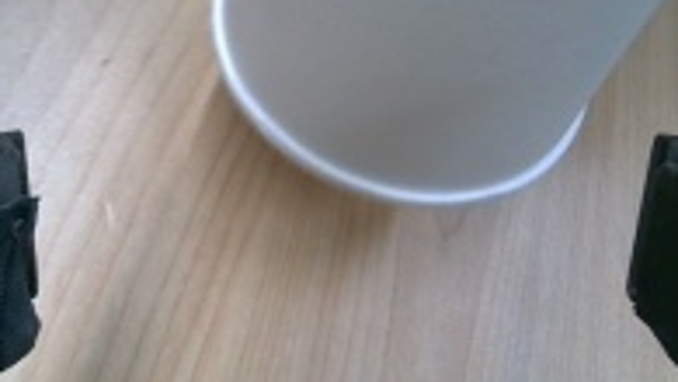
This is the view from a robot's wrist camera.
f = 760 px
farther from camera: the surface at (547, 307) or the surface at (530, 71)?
the surface at (547, 307)
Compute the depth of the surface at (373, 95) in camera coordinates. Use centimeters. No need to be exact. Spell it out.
fourteen centimetres
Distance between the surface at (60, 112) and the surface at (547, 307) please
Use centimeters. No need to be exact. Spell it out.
thirteen centimetres
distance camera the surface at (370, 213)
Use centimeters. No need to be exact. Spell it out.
nineteen centimetres
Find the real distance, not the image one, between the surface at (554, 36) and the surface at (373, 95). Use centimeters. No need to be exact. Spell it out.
three centimetres
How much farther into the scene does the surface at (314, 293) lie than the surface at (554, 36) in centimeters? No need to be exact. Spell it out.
five centimetres
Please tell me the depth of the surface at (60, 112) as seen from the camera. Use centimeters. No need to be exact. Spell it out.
seventeen centimetres
